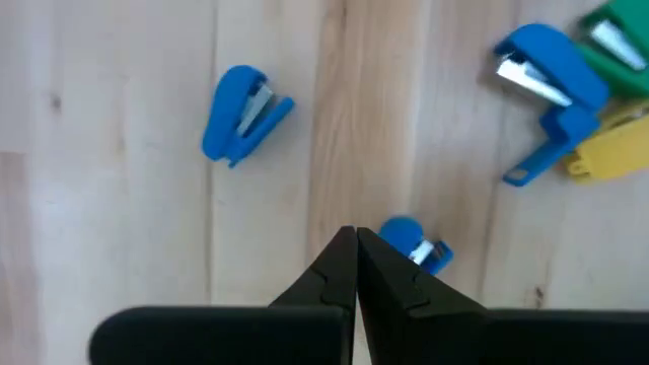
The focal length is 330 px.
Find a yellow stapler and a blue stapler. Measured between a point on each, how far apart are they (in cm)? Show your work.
Yellow stapler: at (611, 155), depth ≈ 11.2 cm
Blue stapler: at (244, 117), depth ≈ 13.0 cm
Difference across the image ≈ 13.1 cm
Depth difference = 13.0 - 11.2 = 1.8 cm
Total distance = √(difference across the image² + depth difference²) = √(13.1² + 1.8²) = 13.2 cm
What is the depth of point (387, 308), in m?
0.067
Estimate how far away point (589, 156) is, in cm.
11.5
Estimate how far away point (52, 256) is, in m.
0.164
